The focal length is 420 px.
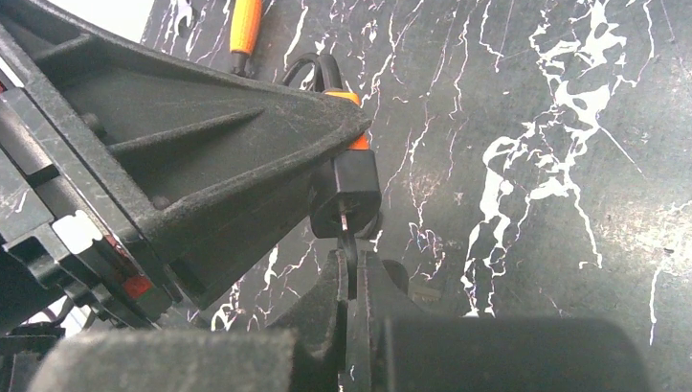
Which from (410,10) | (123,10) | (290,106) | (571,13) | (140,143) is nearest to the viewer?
(140,143)

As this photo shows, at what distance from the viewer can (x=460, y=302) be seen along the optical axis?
0.774 feet

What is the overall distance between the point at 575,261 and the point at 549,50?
0.402ft

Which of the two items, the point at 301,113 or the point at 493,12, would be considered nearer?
the point at 301,113

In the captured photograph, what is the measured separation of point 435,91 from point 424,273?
122 millimetres

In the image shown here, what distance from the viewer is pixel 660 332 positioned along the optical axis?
6.96 inches

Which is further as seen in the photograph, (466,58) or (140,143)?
(466,58)

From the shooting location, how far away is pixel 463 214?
247 mm

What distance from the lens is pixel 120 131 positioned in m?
0.113

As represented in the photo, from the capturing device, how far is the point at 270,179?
11.4 centimetres

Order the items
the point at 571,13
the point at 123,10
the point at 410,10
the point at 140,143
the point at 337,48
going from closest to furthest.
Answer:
the point at 140,143, the point at 571,13, the point at 410,10, the point at 337,48, the point at 123,10

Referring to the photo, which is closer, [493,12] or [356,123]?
[356,123]

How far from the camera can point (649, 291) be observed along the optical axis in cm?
18.3

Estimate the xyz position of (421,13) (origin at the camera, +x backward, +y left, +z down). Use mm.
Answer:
(-303, -55, -133)

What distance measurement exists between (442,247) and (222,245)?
141 mm

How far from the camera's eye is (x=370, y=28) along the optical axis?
33.1cm

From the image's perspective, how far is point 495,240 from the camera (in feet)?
0.761

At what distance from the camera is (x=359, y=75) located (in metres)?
0.327

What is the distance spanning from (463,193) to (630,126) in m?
0.092

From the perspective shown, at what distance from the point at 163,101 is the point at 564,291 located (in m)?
0.198

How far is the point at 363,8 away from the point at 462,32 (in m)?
0.101

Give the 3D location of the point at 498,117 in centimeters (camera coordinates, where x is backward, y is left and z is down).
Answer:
(-24.8, -9.2, -4.7)

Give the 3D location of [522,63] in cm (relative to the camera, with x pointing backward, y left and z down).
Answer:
(-24.7, -10.6, -7.9)
